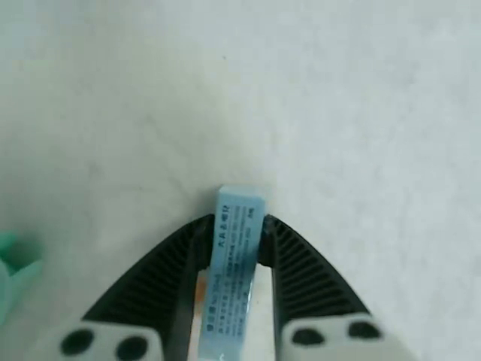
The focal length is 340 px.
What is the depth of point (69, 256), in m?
0.150
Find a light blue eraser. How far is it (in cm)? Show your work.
Location: (234, 259)
Opposite edges: (208, 271), (253, 278)
Span in the image = √((253 − 208)² + (278 − 271)²) = 46 px
True span ≈ 1.7 cm
Distance from the camera = focal length × true span / span in the image = 340 × 1.7 / 46 = 12.6 cm
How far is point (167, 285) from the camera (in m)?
0.096
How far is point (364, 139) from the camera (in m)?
0.142
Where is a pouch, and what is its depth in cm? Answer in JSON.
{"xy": [11, 262], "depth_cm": 15.0}
